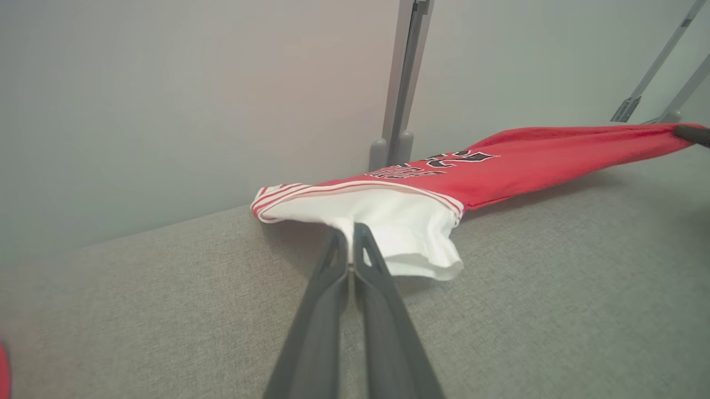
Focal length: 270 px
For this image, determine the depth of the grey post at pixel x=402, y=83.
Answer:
It's about 20.6 in away.
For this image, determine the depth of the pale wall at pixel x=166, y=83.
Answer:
It's about 13.9 in away.
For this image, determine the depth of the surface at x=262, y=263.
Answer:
It's about 7.7 in away.
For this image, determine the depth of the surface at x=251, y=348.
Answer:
It's about 6.0 in away.
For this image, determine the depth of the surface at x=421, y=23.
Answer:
It's about 17.7 in away.
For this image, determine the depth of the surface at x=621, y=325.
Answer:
It's about 6.7 in away.
